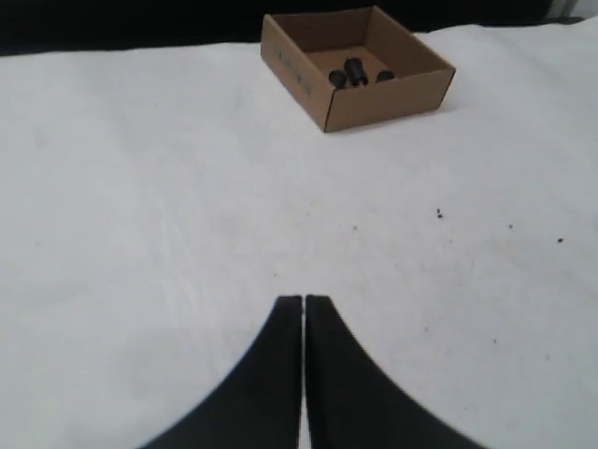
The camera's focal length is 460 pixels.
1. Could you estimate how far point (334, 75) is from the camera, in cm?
approx. 50.3 cm
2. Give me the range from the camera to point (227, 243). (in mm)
approx. 329 mm
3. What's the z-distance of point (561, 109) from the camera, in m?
approx. 0.538 m
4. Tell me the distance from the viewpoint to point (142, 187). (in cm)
approx. 35.4 cm
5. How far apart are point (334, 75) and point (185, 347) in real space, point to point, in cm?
approx. 33.9 cm
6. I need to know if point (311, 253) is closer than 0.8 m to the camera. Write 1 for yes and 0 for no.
1
